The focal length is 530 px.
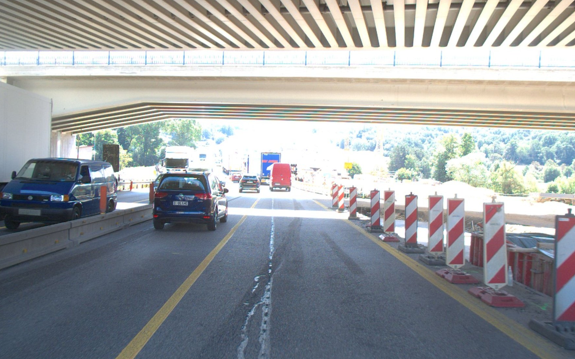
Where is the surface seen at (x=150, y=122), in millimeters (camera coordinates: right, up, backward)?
(-11210, 4421, -43155)

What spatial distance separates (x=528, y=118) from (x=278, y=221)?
2010 centimetres

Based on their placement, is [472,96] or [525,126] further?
[525,126]

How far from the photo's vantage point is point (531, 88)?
28.0 m

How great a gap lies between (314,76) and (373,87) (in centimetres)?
349

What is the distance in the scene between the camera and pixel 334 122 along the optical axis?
4004 cm

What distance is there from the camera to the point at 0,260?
8.38 m

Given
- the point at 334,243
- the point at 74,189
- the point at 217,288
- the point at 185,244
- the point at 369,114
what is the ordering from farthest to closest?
the point at 369,114, the point at 74,189, the point at 334,243, the point at 185,244, the point at 217,288

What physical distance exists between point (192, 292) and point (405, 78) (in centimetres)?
2303

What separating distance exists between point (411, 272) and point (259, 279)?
2.67m

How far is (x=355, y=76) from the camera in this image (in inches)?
1121

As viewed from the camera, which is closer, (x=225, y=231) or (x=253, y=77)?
(x=225, y=231)

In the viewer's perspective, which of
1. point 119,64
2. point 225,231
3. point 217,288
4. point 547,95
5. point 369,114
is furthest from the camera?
point 369,114

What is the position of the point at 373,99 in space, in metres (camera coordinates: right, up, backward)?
(4.84, 4.32, -29.81)

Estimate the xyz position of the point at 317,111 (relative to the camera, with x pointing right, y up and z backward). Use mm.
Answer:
(1965, 4259, -34500)

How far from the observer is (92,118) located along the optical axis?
3810 centimetres

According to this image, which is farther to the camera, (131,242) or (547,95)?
(547,95)

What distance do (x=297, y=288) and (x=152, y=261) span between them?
342 cm

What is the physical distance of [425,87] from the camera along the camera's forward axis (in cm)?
2919

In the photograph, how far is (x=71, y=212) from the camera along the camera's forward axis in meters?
13.9

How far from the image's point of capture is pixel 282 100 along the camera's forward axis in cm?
3097

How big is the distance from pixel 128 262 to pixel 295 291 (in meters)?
3.81

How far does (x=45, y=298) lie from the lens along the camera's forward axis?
6.60 meters
